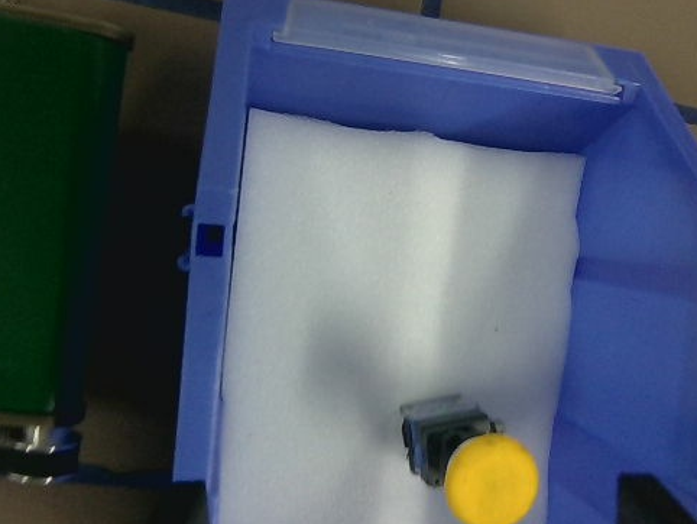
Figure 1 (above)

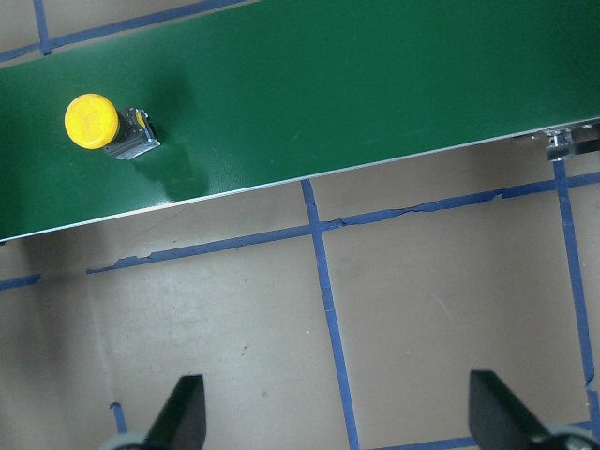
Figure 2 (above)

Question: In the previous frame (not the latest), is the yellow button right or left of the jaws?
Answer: right

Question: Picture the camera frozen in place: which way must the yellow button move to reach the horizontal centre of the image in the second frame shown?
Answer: right

